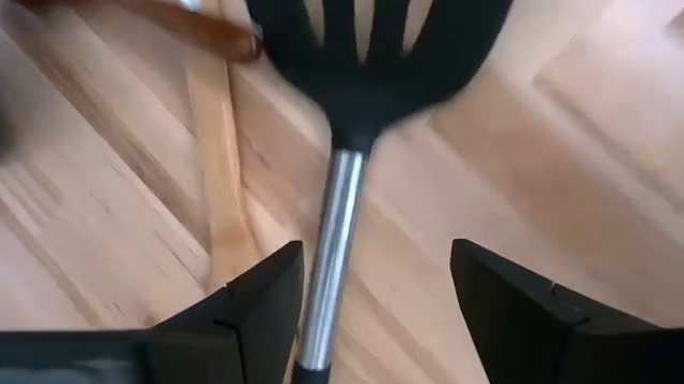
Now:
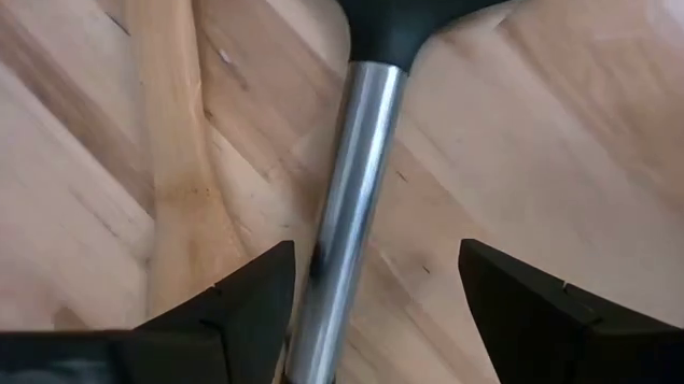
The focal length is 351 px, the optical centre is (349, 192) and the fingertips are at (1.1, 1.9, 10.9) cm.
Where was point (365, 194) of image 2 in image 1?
[345, 231]
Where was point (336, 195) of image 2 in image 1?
[326, 234]
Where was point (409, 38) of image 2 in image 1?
[367, 134]
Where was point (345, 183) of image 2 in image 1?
[331, 226]
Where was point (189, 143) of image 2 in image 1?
[231, 202]
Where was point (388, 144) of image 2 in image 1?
[358, 199]
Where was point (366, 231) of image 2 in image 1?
[347, 259]
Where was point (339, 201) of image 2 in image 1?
[328, 238]
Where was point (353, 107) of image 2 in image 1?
[334, 177]
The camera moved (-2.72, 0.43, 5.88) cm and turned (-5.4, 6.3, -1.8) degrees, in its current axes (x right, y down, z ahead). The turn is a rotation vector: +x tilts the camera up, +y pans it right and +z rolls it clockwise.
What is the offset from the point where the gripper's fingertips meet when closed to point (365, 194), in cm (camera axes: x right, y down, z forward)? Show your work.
Match in image 1: (345, 231)
Lens distortion: small
Without the rotation = (345, 231) rotated by (5.4, -6.3, 1.8) degrees = (306, 197)
Parallax in x = 306 - 365 = -59 px
Pixels from centre = 306 - 349 = -43 px
Depth = (focal length * move right - pixels from centre * move ahead) / parallax = (351 * (-2.72) - (-43) * 5.88) / (-59) = (-954.72 - (-252.84)) / (-59) = -701.88 / (-59) = 11.9 cm
Right of the camera = (x - centre x) * depth / focal length = (365 - 349) * 11.9 / 351 = 0.5 cm
Down from the camera = (y - centre y) * depth / focal length = (194 - 192) * 11.9 / 351 = 0.1 cm
From the fingertips = (right, down, depth) - fingertips = (0.5, 0.1, 11.9) - (1.1, 1.9, 10.9) = (-0.6, -1.8, 1.0) cm
Between the fingers? no
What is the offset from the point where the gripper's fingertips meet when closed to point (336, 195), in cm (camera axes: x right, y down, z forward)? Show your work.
Match in image 1: (326, 234)
Lens distortion: small
Without the rotation = (326, 234) rotated by (5.4, -6.3, 1.8) degrees = (286, 200)
Parallax in x = 286 - 336 = -50 px
Pixels from centre = 286 - 349 = -63 px
Depth = (focal length * move right - pixels from centre * move ahead) / parallax = (351 * (-2.72) - (-63) * 5.88) / (-50) = (-954.72 - (-370.44)) / (-50) = -584.28 / (-50) = 11.7 cm
Right of the camera = (x - centre x) * depth / focal length = (336 - 349) * 11.7 / 351 = -0.4 cm
Down from the camera = (y - centre y) * depth / focal length = (195 - 192) * 11.7 / 351 = 0.1 cm
From the fingertips = (right, down, depth) - fingertips = (-0.4, 0.1, 11.7) - (1.1, 1.9, 10.9) = (-1.5, -1.8, 0.8) cm
Between the fingers? maybe
